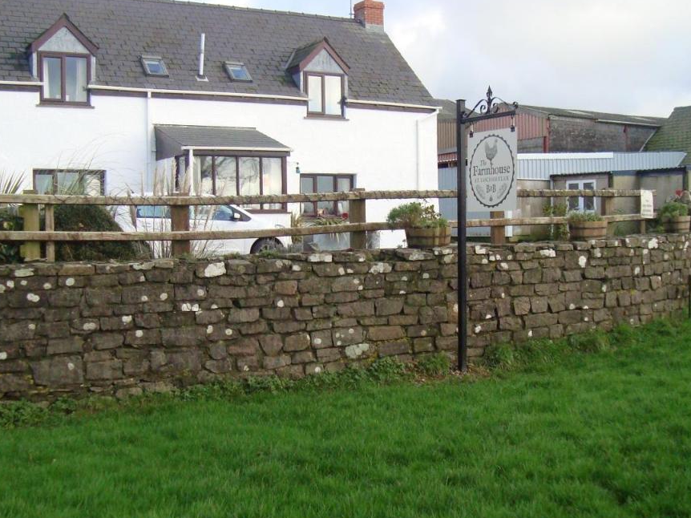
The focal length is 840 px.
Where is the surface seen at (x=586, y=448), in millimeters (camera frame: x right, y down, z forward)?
(1644, 1295, 5711)

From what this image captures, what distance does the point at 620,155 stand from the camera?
3422 cm

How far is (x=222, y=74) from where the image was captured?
26.0 meters

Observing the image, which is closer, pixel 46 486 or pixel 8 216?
pixel 46 486

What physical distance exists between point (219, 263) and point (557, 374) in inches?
147

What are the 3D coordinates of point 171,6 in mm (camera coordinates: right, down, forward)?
(-5698, -8252, 27548)

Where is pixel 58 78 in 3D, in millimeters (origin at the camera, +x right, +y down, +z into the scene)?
(-7940, -4989, 23173)

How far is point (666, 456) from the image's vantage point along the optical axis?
5.40 m

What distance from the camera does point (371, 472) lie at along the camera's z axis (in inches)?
206

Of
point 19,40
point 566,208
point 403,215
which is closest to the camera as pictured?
point 403,215

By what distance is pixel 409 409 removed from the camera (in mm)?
7039

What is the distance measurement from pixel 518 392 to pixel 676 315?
5.05m

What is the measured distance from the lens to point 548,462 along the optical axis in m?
5.40

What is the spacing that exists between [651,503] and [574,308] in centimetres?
589

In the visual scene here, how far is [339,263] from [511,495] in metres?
4.10

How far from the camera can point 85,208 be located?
29.1 ft

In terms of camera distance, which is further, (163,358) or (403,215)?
(403,215)

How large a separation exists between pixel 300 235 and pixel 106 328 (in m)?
2.35

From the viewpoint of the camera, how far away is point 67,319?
725cm

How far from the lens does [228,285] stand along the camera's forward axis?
311 inches

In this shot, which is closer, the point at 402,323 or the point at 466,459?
the point at 466,459

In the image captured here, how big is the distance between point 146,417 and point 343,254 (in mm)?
2715

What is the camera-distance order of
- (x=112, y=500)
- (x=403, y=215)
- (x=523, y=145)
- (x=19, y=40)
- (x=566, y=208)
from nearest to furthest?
(x=112, y=500)
(x=403, y=215)
(x=566, y=208)
(x=19, y=40)
(x=523, y=145)
